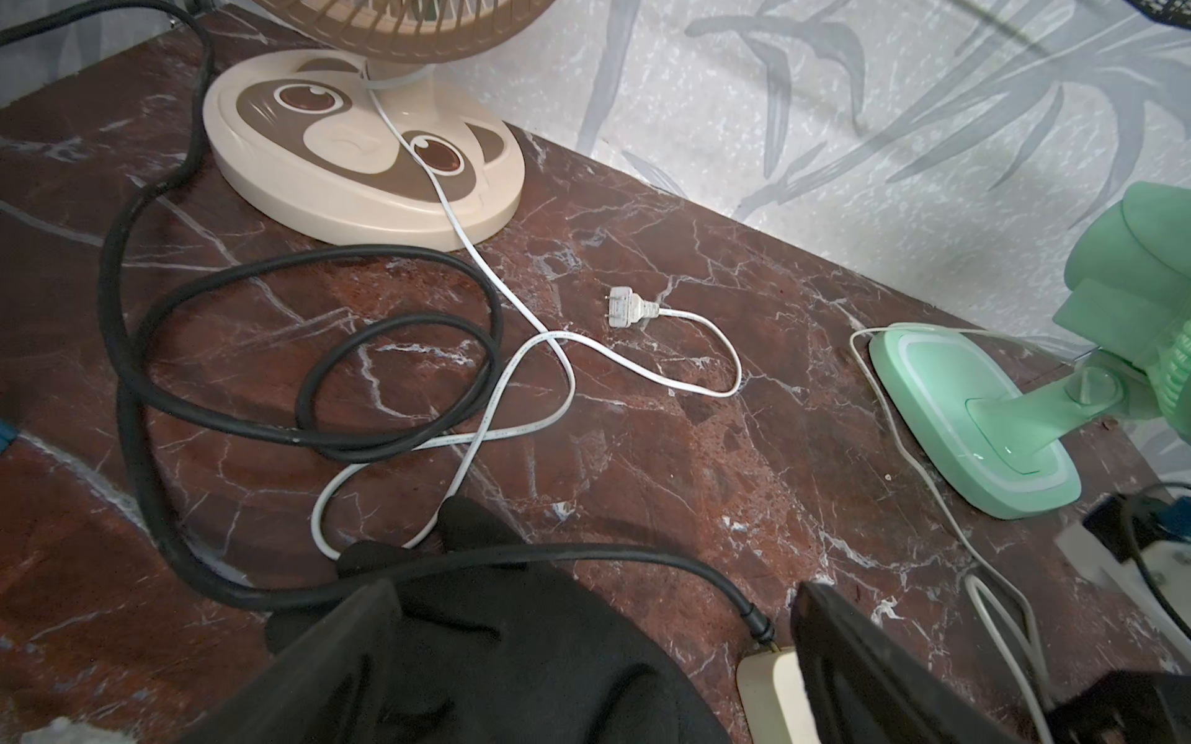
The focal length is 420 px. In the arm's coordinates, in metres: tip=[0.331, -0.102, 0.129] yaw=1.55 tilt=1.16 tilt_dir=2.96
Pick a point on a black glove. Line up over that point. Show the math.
Black glove: pixel (504, 643)
Spot straight below the gripper: (506, 657)
Offset right in the picture ≈ -0.001 m
Offset up in the picture ≈ 0.005 m
Picture right, in the arm's axes = (cos(yaw), sin(yaw)) = (cos(1.55), sin(1.55)) = (0.021, 1.000)
Picture up, in the arm's axes = (-sin(yaw), cos(yaw)) = (-1.000, 0.021)
Move = offset right · picture right + offset up · picture up = -0.001 · (0.021, 1.000) + 0.005 · (-1.000, 0.021) = (-0.005, -0.001) m
Goal = tip + move = (0.331, -0.102) + (-0.005, -0.001) = (0.326, -0.103) m
Length of the move = √((-0.005)² + (-0.001)²) = 0.005 m
Lined up to begin with (within 0.02 m)? 0.005 < 0.02, so yes
